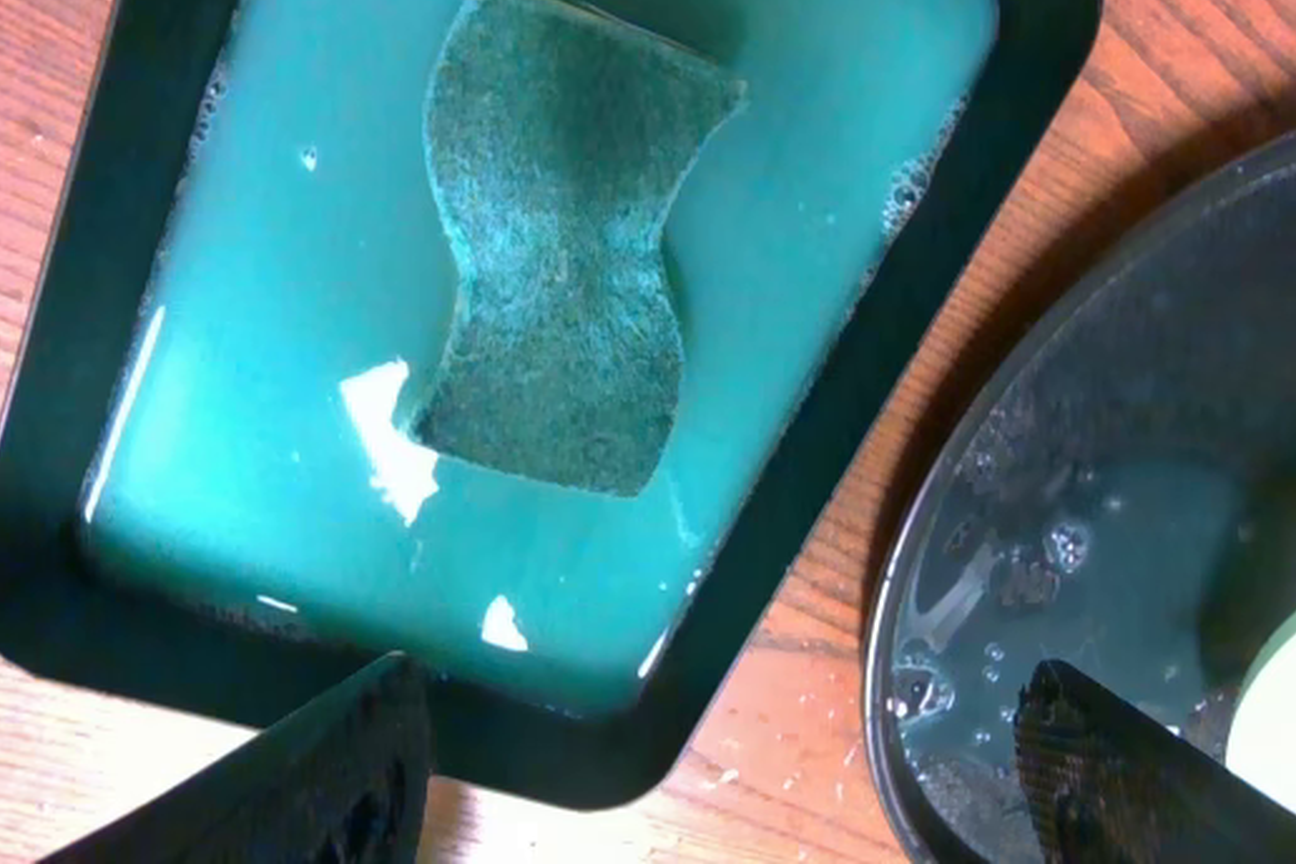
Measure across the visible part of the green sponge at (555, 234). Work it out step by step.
True size ≈ 11.5 cm
Opposite edges: (505, 473), (602, 14)
Apparent size = √((602 - 505)² + (473 - 14)²) = 469 px
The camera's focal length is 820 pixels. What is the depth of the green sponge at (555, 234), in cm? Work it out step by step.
Distance = focal length × true size / apparent size = 820 × 11.5 / 469 = 20.1 cm
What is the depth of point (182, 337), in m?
0.214
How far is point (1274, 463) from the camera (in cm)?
28.9
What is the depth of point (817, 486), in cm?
23.0
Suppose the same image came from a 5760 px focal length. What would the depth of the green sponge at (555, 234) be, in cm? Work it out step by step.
Distance = focal length × true size / apparent size = 5760 × 11.5 / 469 = 141.2 cm
